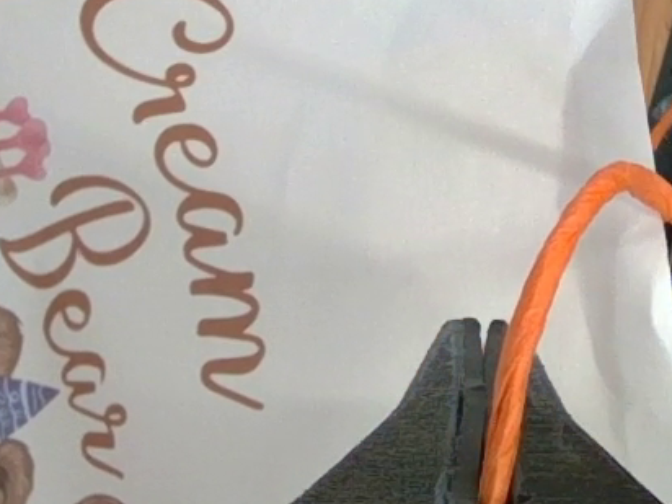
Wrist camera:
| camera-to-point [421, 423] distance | 4.1 inches |
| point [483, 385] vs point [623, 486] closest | point [623, 486] |
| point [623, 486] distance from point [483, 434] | 0.7 inches |
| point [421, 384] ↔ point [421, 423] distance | 0.6 inches |
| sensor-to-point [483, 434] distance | 4.0 inches |
